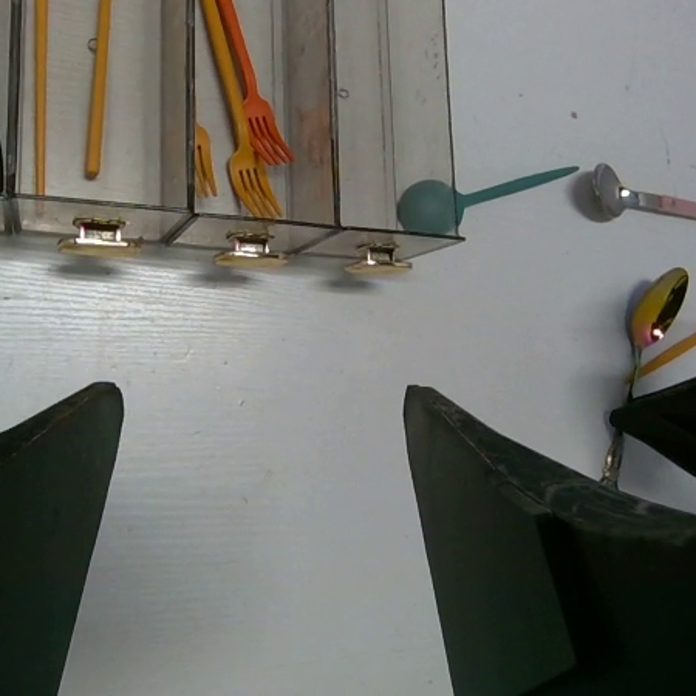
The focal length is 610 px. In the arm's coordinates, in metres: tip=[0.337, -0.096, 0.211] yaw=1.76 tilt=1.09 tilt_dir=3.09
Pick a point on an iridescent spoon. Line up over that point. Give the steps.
Iridescent spoon: pixel (656, 310)
Going straight down, the gripper lands at: (120, 412)
Gap right in the picture ≈ 0.398 m
Gap up in the picture ≈ 0.084 m
Picture right, in the arm's axes = (cos(yaw), sin(yaw)) = (cos(1.76), sin(1.76)) = (-0.188, 0.982)
Picture up, in the arm's axes = (-sin(yaw), cos(yaw)) = (-0.982, -0.188)
Move = gap right × picture right + gap up × picture up = 0.398 × (-0.188, 0.982) + 0.084 × (-0.982, -0.188) = (-0.157, 0.375) m
New position = tip + move = (0.337, -0.096) + (-0.157, 0.375) = (0.180, 0.279) m
Distance to move = √((-0.157)² + 0.375²) = 0.407 m
Lined up already (within 0.02 m)? 0.407 ≥ 0.02, so no
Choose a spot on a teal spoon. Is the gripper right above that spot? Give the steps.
Teal spoon: pixel (433, 208)
Going straight down, the gripper lands at: (120, 412)
Gap right in the picture ≈ 0.174 m
Gap up in the picture ≈ 0.126 m
Picture right, in the arm's axes = (cos(yaw), sin(yaw)) = (cos(1.76), sin(1.76)) = (-0.188, 0.982)
Picture up, in the arm's axes = (-sin(yaw), cos(yaw)) = (-0.982, -0.188)
Move = gap right × picture right + gap up × picture up = 0.174 × (-0.188, 0.982) + 0.126 × (-0.982, -0.188) = (-0.156, 0.147) m
New position = tip + move = (0.337, -0.096) + (-0.156, 0.147) = (0.181, 0.051) m
Distance to move = √((-0.156)² + 0.147²) = 0.214 m
Lined up (within 0.02 m)? 0.214 ≥ 0.02, so no
